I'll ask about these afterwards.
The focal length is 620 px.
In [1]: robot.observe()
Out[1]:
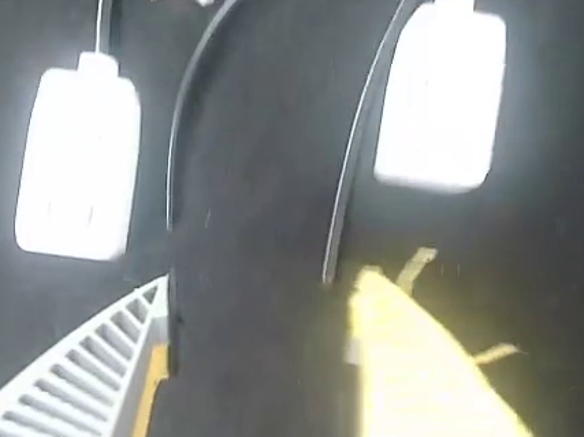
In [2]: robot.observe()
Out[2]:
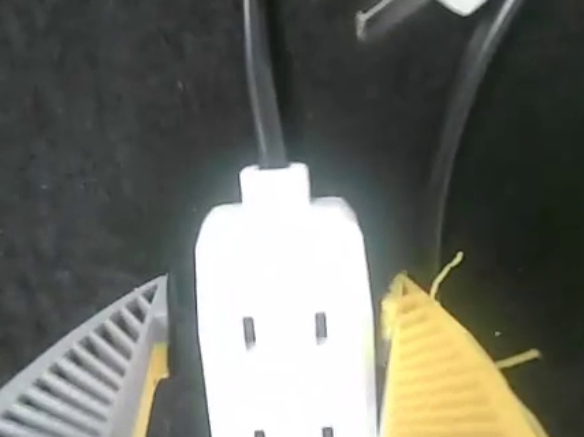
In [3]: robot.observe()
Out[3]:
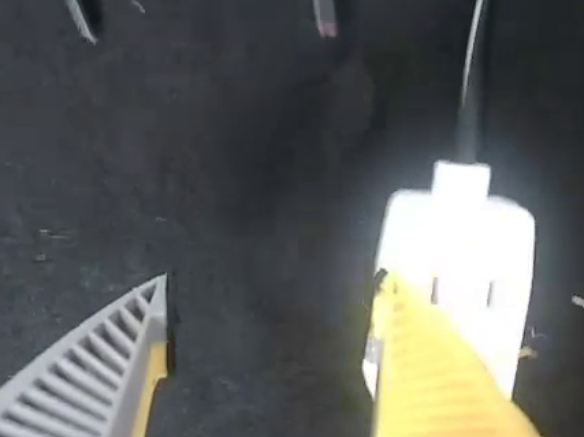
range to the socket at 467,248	5.4 in
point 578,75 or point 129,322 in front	Point 129,322
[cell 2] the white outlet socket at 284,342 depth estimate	4.1 in
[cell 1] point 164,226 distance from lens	7.5 in
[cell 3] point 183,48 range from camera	5.4 in
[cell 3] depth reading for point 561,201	5.9 in
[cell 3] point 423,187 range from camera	5.8 in
